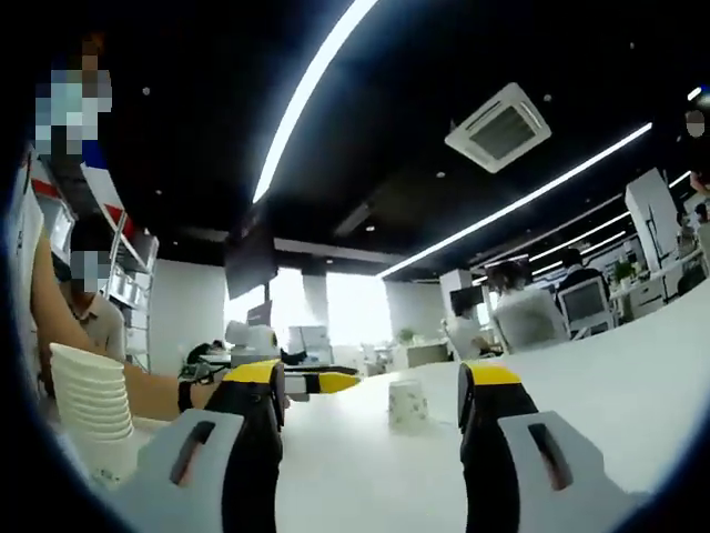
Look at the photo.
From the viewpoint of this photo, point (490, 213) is 3.8 m away.
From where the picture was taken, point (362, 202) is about 3.4 m away.
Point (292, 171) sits 2.7 m from the camera.
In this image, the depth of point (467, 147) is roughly 2.0 m.
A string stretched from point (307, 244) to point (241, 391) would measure 4.4 m.
